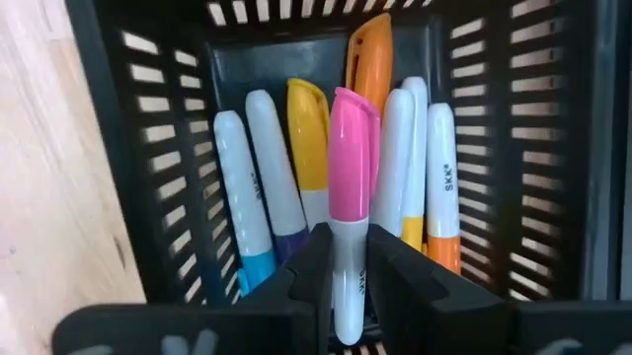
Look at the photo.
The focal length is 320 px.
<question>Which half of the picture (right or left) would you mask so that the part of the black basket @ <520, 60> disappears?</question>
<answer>Right.</answer>
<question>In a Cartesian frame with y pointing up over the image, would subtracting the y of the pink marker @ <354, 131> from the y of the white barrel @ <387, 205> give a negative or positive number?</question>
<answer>Negative.</answer>
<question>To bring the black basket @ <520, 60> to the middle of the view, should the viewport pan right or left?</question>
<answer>Right.</answer>
